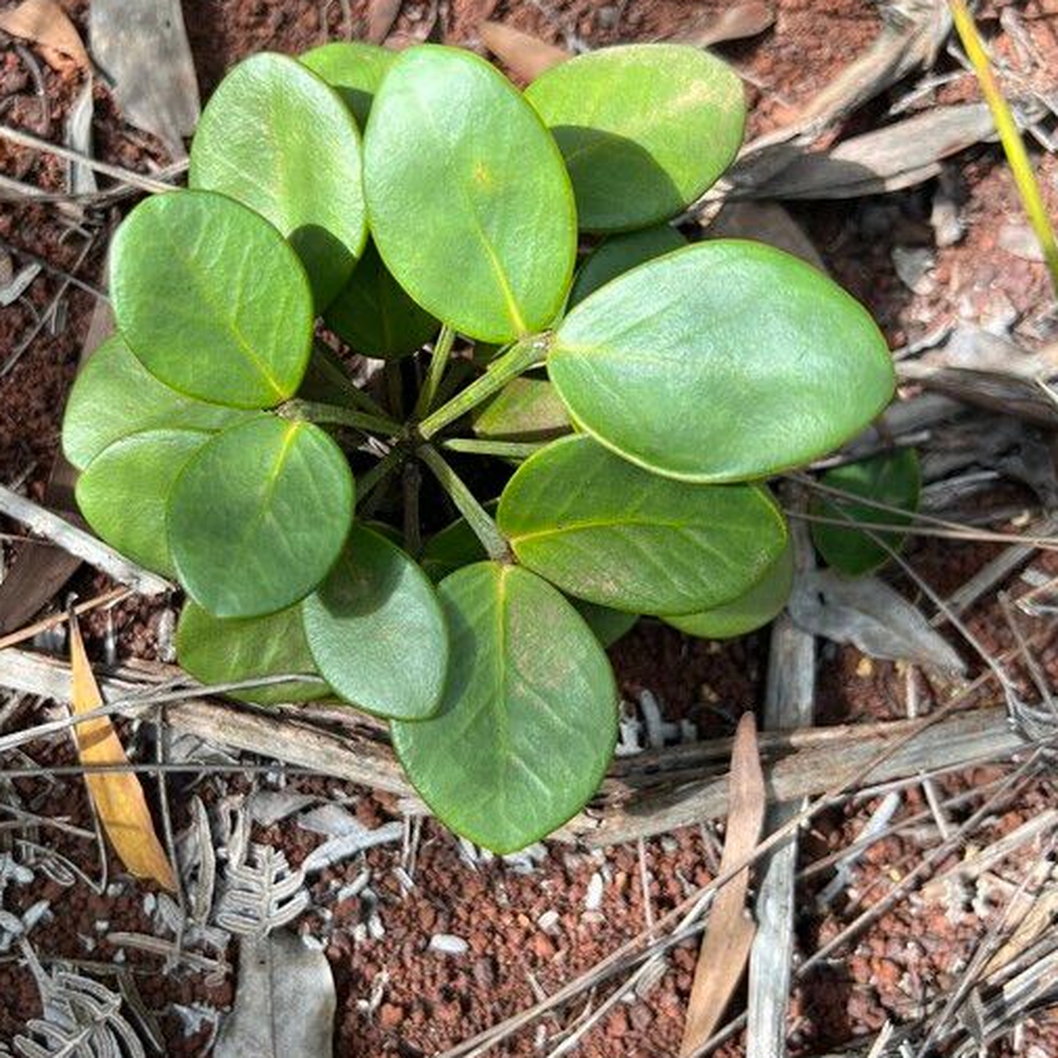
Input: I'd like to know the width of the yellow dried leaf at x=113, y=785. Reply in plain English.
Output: Width-wise, the yellow dried leaf at x=113, y=785 comes in at 1.1 cm.
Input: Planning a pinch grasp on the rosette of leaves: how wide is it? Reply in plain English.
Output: For the rosette of leaves, the width is 15.4 cm.
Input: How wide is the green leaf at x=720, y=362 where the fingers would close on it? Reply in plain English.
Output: The real-world width of the green leaf at x=720, y=362 is close to 4.4 cm.
